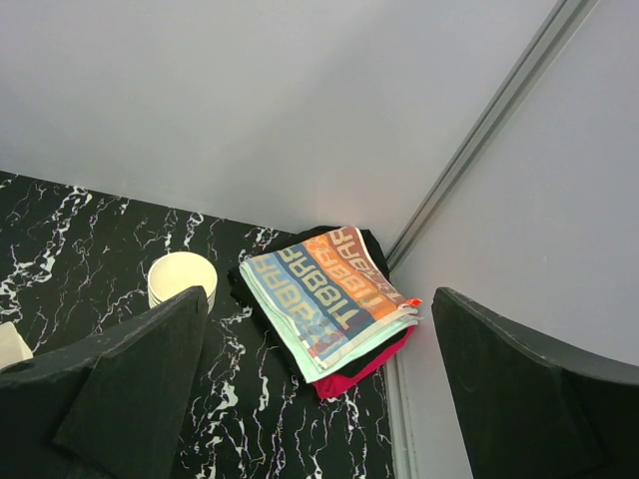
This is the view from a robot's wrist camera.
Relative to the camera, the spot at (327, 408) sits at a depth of 0.612 m.
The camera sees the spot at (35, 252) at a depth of 0.628 m.
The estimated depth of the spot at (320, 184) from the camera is 0.735 m.
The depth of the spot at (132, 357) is 0.091 m.
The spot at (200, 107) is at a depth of 0.615 m.
